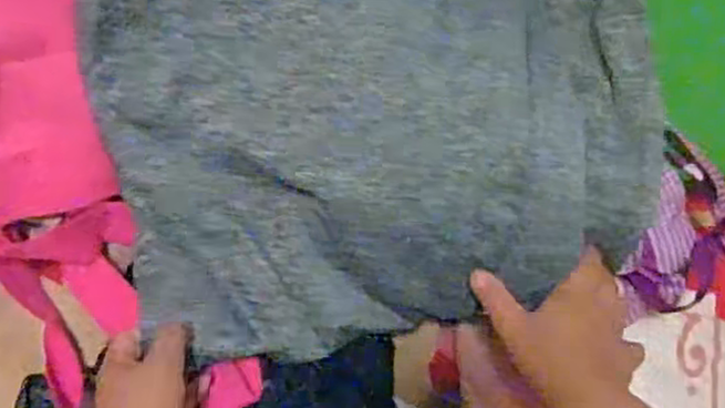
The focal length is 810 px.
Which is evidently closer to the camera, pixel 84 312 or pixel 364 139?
pixel 364 139

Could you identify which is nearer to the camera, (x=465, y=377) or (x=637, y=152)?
(x=637, y=152)

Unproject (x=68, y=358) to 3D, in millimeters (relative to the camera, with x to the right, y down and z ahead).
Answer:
(-229, 120, 639)

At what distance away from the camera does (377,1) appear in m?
0.561

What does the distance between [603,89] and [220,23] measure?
276 millimetres

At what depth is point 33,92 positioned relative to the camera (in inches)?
23.22

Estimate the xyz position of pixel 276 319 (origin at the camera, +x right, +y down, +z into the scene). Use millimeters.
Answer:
(-60, 81, 568)

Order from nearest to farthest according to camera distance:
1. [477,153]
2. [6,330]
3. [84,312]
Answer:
[477,153], [84,312], [6,330]

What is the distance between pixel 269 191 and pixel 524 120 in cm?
19.1

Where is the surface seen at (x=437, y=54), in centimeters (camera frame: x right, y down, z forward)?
(5.2, -10.2, 55.2)

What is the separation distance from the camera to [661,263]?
1.897 ft

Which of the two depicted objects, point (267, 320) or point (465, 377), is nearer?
point (267, 320)

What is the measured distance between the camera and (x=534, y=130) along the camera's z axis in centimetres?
53.2

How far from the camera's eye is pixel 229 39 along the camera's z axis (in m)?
0.587

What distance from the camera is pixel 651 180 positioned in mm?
540

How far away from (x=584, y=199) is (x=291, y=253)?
21.0cm

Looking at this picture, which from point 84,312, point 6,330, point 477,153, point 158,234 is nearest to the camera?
point 477,153

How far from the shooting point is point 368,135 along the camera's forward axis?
1.750 feet

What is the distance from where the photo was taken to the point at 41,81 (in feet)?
1.941

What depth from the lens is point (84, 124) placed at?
2.030 feet

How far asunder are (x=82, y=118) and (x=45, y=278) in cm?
12.6

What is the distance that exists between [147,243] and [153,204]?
1.13 inches

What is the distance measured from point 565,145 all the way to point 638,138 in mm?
54
